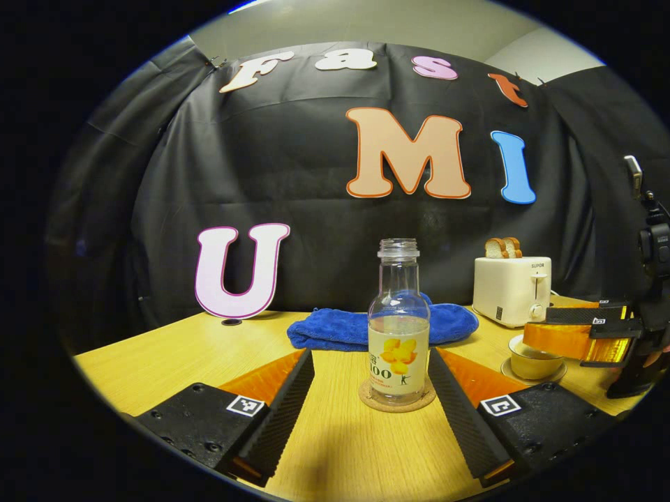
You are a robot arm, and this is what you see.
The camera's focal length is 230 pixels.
> Checking: how far is the point at 402,405 from my camera right now?
1. 11.2 inches 2. 6.5 inches
2
> Checking: how far is the point at 545,167 from my camera right now?
1. 4.2 inches 2. 9.0 inches 3. 19.7 inches 4. 42.7 inches
3
> Checking: how far is the point at 363,89 from my camera right now?
1. 20.8 inches 2. 30.3 inches 3. 14.3 inches
1
> Checking: how far is the point at 488,116 from my camera right now?
1. 11.5 inches 2. 62.4 inches 3. 20.2 inches 4. 35.5 inches
3
> Checking: how far is the point at 317,300 from my camera right now?
1. 12.2 inches 2. 44.4 inches 3. 6.4 inches 4. 23.3 inches
4
